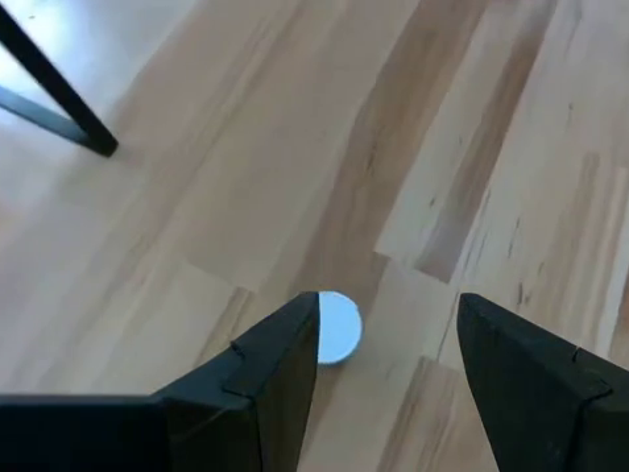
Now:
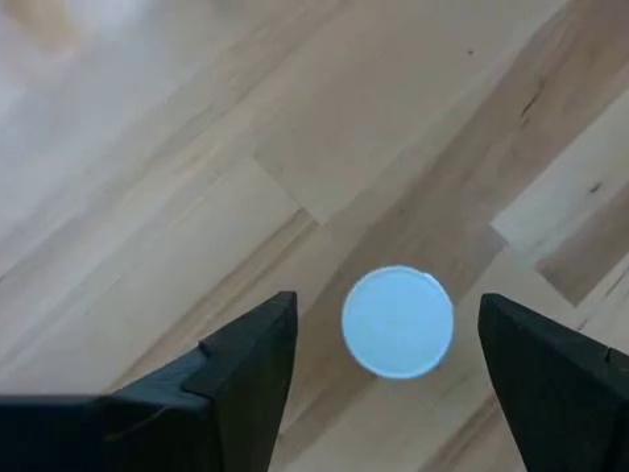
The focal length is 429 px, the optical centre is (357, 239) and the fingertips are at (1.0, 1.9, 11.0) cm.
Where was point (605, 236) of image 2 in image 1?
[450, 230]
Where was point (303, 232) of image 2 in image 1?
[246, 301]
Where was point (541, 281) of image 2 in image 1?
[420, 275]
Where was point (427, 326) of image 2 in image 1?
[345, 329]
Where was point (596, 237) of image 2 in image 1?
[445, 233]
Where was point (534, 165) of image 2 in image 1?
[389, 197]
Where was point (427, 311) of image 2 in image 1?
[344, 321]
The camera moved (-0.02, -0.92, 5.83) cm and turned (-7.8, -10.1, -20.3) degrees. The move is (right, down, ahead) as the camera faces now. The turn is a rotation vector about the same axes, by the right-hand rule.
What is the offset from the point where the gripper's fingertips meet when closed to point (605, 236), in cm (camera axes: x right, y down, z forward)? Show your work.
In image 1: (450, 230)
Lens distortion: small
Corrected for the turn = (450, 230) rotated by (7.8, 10.1, 20.3) degrees = (540, 219)
Parallax in x = 540 - 605 = -65 px
Pixels from centre = 540 - 357 = 183 px
Depth = (focal length * move right - pixels from centre * move ahead) / parallax = (429 * (-0.02) - 183 * 5.83) / (-65) = (-8.58 - 1066.89) / (-65) = -1075.47 / (-65) = 16.5 cm
Right of the camera = (x - centre x) * depth / focal length = (605 - 357) * 16.5 / 429 = 9.5 cm
Down from the camera = (y - centre y) * depth / focal length = (236 - 239) * 16.5 / 429 = -0.1 cm
Offset = (right, down, depth) - fingertips = (9.5, -0.1, 16.5) - (1.0, 1.9, 11.0) = (8.5, -2.0, 5.5) cm
Between the fingers? no
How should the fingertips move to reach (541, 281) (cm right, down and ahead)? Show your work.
In image 1: (420, 275)
Lens distortion: small
Corrected for the turn = (420, 275) rotated by (7.8, 10.1, 20.3) degrees = (491, 252)
Parallax in x = 491 - 541 = -50 px
Pixels from centre = 491 - 357 = 134 px
Depth = (focal length * move right - pixels from centre * move ahead) / parallax = (429 * (-0.02) - 134 * 5.83) / (-50) = (-8.58 - 781.22) / (-50) = -789.8 / (-50) = 15.8 cm
Right of the camera = (x - centre x) * depth / focal length = (541 - 357) * 15.8 / 429 = 6.8 cm
Down from the camera = (y - centre y) * depth / focal length = (281 - 239) * 15.8 / 429 = 1.5 cm
Offset = (right, down, depth) - fingertips = (6.8, 1.5, 15.8) - (1.0, 1.9, 11.0) = (5.8, -0.4, 4.8) cm
Between the fingers? no
